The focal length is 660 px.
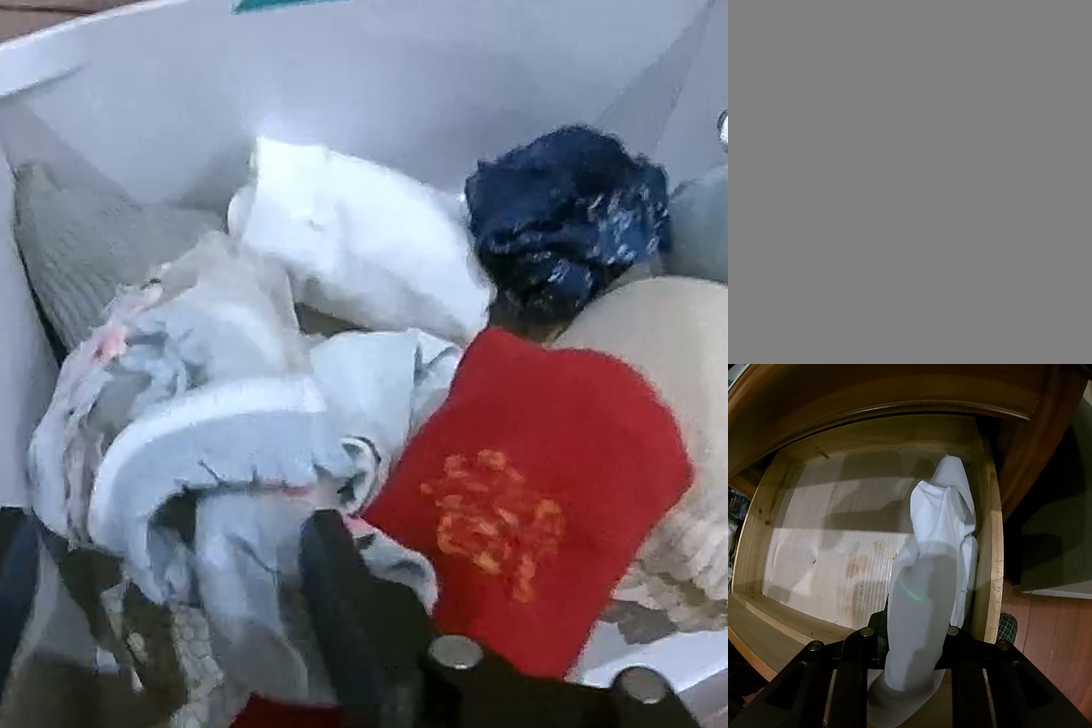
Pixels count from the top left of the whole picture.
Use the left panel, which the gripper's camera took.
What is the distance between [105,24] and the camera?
164mm

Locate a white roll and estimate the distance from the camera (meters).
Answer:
(359, 240), 0.207 meters

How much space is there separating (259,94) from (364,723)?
187 mm

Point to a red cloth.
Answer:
(532,494)

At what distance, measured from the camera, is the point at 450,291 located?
0.694 feet

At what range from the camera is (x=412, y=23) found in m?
0.198

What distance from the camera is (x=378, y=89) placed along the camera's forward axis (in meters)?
0.217

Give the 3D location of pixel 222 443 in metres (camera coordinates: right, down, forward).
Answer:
(-0.026, 0.015, 0.118)

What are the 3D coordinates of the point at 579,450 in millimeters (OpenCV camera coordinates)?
(46, 17, 133)

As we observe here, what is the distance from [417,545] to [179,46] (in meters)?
0.155

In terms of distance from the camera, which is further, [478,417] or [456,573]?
[478,417]

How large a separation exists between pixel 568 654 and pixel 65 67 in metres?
0.203

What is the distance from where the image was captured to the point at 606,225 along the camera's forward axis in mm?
205

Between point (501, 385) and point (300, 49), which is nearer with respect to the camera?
point (501, 385)

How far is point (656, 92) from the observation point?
0.257 metres

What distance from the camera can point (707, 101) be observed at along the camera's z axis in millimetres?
247

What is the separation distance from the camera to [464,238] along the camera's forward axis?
0.218m

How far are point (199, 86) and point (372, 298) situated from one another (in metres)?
0.087
